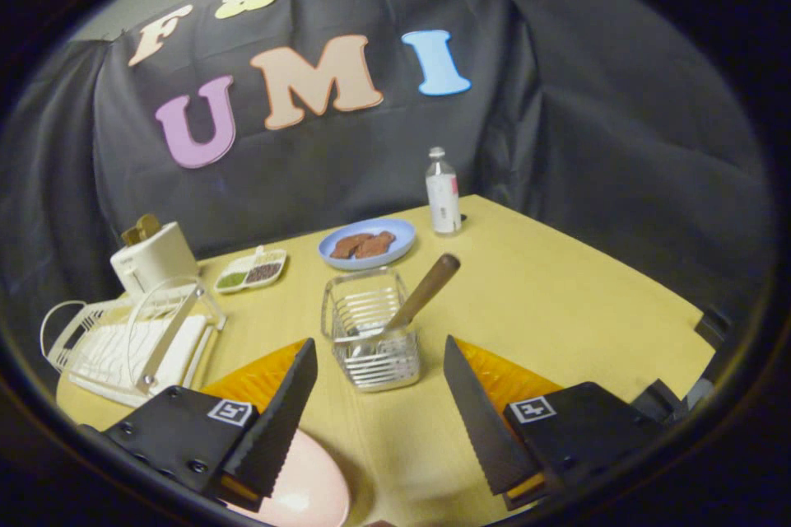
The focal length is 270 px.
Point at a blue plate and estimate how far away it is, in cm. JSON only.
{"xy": [402, 231], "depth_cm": 57.6}
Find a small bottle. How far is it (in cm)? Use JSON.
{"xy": [443, 192], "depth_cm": 50.8}
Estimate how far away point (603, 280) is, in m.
0.308
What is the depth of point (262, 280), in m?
0.477
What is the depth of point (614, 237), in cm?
64.9
